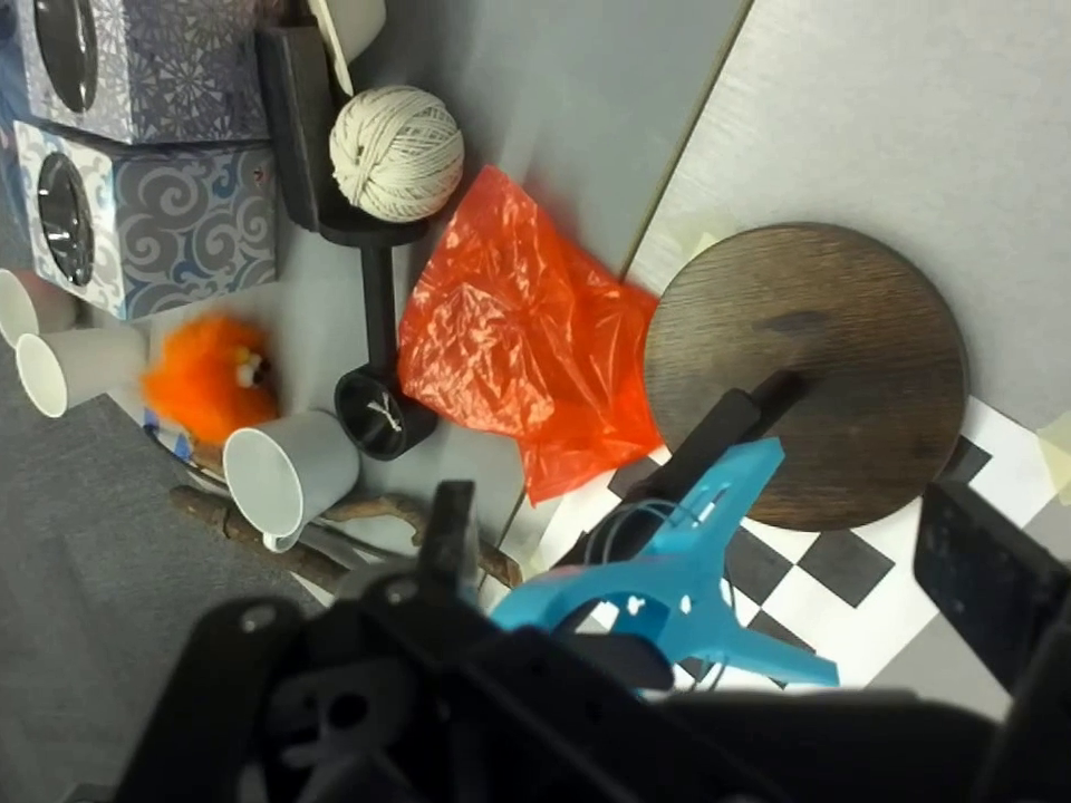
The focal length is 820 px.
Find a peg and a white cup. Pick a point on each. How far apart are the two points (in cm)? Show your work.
Peg: at (704, 586), depth: about 23.5 cm
White cup: at (291, 474), depth: about 63.4 cm
Offset across the image: about 23.7 cm
Depth offset = 63.4 - 23.5 = 39.9 cm
Distance = sqrt(offset across the image^2 + depth offset^2) = sqrt(23.7^2 + 39.9^2) = 46.4 cm
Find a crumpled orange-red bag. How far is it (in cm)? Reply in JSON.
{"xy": [531, 336], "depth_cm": 51.5}
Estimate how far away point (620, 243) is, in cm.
49.1
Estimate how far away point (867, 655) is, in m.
0.481
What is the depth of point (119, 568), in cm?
278.7
